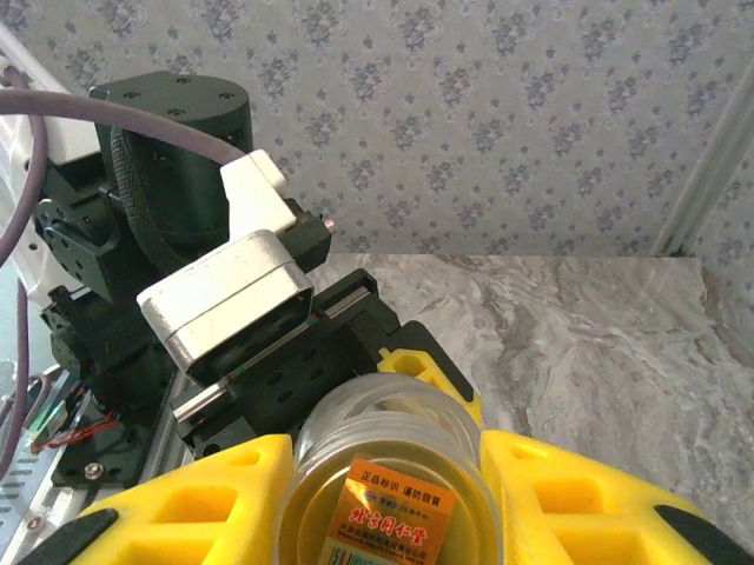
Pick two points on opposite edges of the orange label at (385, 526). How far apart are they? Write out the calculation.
True size ≈ 1.8 cm
Edges: (336, 510), (440, 545)
Size in the image = √((440 - 336)² + (545 - 510)²) = 110 px
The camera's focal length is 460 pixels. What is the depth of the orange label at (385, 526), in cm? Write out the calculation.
Distance = focal length × true size / size in the image = 460 × 1.8 / 110 = 7.5 cm
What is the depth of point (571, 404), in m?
0.487
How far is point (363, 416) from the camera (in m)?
0.086
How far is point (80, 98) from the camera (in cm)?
13.7
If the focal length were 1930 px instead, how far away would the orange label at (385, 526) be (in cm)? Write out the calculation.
Distance = focal length × true size / size in the image = 1930 × 1.8 / 110 = 31.6 cm
